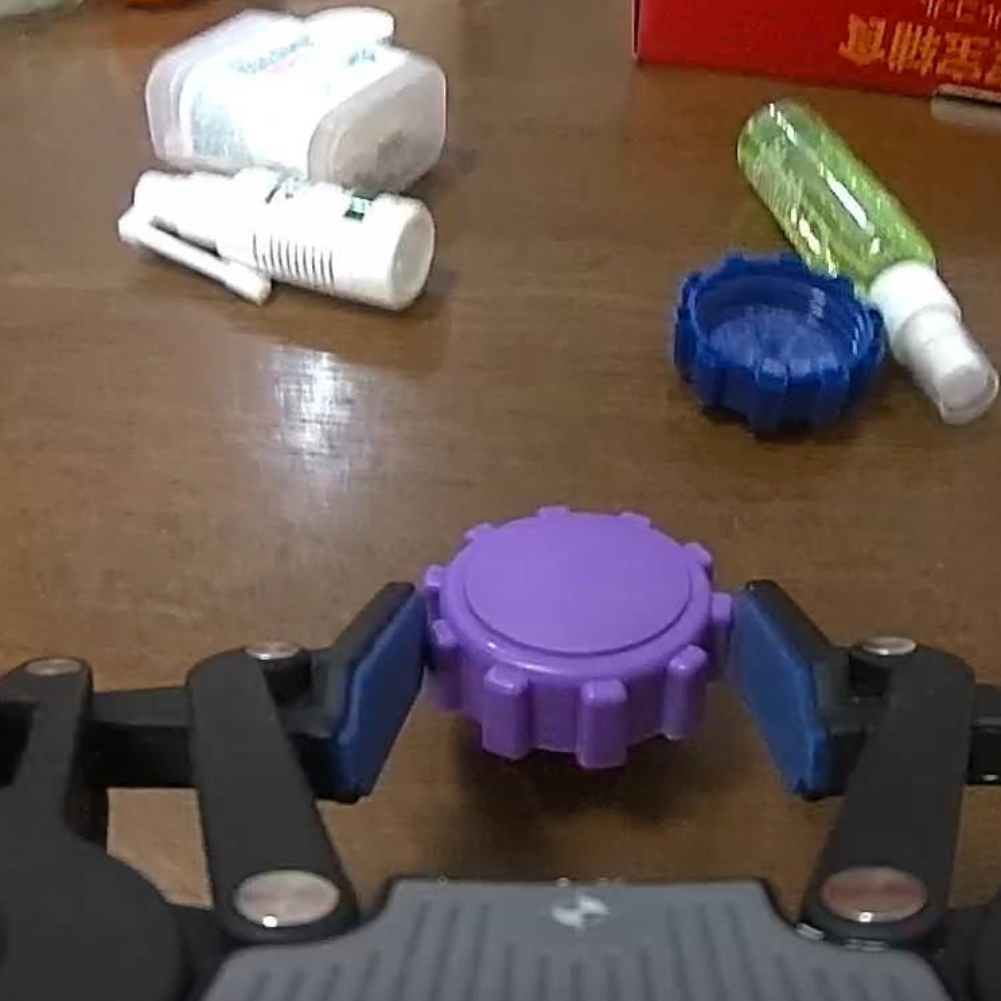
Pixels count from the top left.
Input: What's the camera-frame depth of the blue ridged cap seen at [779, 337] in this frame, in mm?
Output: Roughly 259 mm from the viewpoint.
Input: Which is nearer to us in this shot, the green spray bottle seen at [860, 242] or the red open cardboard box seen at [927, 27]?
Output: The green spray bottle is in front.
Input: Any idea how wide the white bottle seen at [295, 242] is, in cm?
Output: I'd put it at 3.0 cm.
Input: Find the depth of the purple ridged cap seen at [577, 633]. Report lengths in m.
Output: Maybe 0.144 m.
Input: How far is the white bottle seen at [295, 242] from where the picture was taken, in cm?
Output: Depth: 26.6 cm.
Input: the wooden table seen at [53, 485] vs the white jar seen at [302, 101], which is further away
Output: That would be the white jar.
